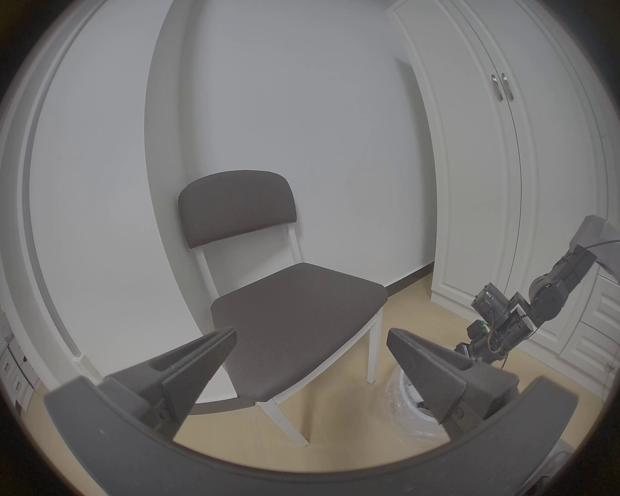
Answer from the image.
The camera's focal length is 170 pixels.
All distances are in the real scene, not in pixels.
As the crow flies, pixel (178,225) to pixel (274,149) is 43.5 cm.
The distance from the camera to pixel (323,206) is 70.6 cm.
The picture puts pixel (178,225) at a depth of 38.6 cm.
